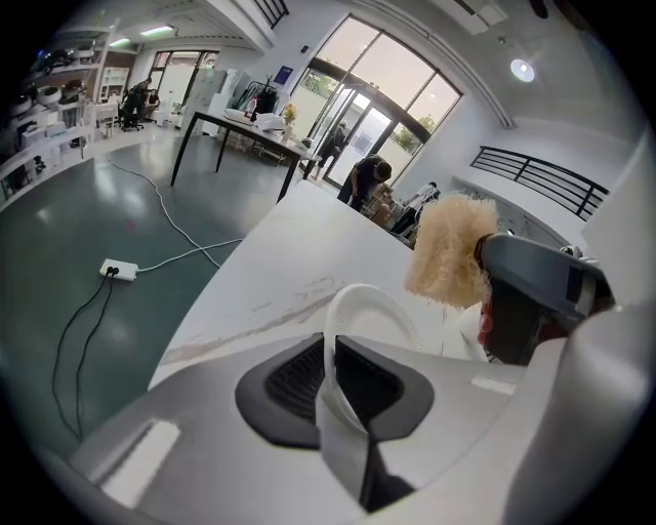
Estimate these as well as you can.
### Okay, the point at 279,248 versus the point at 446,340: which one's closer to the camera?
point at 279,248

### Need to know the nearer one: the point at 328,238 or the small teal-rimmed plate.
small teal-rimmed plate not visible

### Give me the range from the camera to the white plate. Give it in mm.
150

